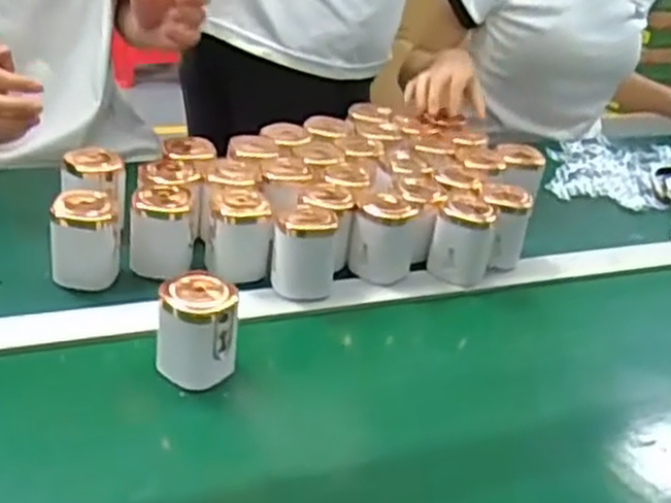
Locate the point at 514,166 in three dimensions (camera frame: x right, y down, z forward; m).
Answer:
(0.200, -0.095, 0.900)

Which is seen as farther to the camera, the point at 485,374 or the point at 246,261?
the point at 485,374

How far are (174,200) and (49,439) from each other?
1.219 ft

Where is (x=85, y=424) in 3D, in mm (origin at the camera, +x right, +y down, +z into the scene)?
(-294, 203, 927)

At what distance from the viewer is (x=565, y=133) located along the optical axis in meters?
1.184

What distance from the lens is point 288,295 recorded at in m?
0.722

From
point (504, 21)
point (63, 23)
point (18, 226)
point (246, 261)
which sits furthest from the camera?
point (504, 21)

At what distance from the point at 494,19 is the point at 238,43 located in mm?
377

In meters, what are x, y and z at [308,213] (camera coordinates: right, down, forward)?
(-0.024, -0.034, 0.722)

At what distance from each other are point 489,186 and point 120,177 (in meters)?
0.366

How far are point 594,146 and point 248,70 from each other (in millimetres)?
496

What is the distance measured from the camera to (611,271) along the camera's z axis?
0.904m

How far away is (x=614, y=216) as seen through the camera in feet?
3.182

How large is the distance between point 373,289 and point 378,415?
31.5cm

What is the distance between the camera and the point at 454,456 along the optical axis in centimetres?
96.7

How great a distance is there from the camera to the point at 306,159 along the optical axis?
0.838 m

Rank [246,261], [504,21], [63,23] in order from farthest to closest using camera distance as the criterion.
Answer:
1. [504,21]
2. [63,23]
3. [246,261]

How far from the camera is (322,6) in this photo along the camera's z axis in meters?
1.037

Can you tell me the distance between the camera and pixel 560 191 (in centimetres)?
101.8

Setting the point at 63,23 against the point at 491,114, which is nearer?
the point at 63,23

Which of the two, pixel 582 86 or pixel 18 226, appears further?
pixel 582 86

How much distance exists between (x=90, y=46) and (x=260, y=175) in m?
0.421

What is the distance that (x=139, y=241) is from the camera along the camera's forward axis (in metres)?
0.720
